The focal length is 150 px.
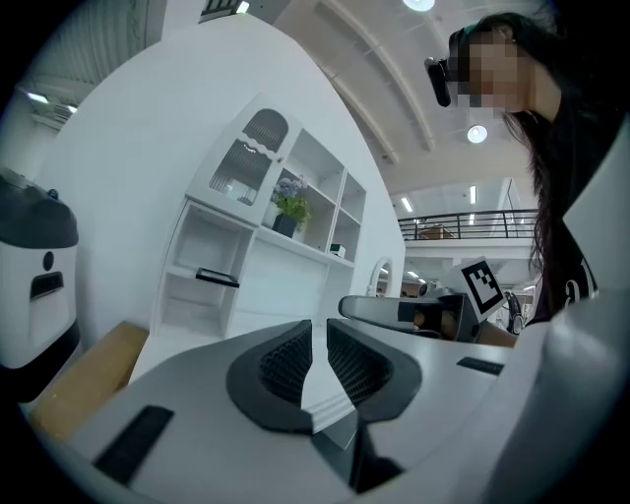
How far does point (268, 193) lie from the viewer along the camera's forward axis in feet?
1.973

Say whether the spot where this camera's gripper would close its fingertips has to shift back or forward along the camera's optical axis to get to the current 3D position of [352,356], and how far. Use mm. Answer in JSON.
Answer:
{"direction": "back", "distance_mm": 31}

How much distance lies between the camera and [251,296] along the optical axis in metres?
0.805

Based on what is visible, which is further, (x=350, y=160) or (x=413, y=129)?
(x=413, y=129)

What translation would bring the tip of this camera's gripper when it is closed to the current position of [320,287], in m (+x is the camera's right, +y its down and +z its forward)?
(0.019, 0.248, 1.046)

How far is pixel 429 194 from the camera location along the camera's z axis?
448.4 centimetres

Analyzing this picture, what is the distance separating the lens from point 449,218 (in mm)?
3684

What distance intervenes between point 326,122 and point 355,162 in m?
0.531

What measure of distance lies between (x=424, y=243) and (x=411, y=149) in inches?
134.42

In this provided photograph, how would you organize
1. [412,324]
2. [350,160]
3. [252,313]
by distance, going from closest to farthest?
1. [412,324]
2. [252,313]
3. [350,160]

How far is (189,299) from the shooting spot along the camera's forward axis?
583 mm

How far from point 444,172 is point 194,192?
6.320 m

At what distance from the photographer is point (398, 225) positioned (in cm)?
226.6

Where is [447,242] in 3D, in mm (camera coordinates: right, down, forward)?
(3364, -189, 3125)

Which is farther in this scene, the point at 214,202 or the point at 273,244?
the point at 273,244

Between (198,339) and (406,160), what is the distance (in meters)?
6.735

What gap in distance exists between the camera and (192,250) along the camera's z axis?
0.600 metres

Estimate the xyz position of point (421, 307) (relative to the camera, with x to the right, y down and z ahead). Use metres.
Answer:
(0.102, 0.057, 0.123)

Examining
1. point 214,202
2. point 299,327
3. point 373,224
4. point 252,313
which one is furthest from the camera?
point 373,224

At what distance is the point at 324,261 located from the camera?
3.466 ft

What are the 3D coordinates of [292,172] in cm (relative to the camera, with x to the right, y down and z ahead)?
(-12.1, -38.8, 69.3)

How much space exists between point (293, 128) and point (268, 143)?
8.12 inches

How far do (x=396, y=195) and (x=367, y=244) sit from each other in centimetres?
471.2

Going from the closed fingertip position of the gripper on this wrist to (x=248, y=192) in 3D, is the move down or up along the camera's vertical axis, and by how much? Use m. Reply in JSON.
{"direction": "up", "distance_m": 0.287}

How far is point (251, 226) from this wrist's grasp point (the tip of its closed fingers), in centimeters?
55.9

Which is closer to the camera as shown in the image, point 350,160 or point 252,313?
point 252,313

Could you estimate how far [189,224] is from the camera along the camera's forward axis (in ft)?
1.829
